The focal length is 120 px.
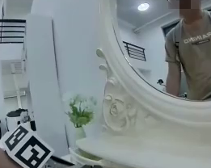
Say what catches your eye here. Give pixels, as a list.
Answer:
- oval mirror [197, 13]

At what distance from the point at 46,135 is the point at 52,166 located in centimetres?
86.2

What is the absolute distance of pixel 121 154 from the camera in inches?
10.20

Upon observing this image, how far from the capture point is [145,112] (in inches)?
12.99

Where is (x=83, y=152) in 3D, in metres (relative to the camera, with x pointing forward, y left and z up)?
(0.356, 0.070, -0.225)

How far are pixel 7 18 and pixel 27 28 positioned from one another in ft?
12.516

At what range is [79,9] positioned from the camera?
2.267 ft

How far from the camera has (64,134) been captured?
3.351ft

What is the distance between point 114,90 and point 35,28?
3.713 feet

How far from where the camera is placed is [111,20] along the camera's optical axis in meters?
0.448

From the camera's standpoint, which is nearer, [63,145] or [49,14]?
[63,145]

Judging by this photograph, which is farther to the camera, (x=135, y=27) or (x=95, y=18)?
(x=95, y=18)

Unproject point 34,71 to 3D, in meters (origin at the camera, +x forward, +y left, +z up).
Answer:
(0.991, 0.631, 0.129)

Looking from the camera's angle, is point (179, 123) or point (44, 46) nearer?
point (179, 123)

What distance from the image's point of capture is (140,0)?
38.8cm

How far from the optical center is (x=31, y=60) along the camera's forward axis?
993mm

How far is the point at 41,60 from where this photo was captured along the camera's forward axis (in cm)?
105.0

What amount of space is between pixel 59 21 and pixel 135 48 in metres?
0.905
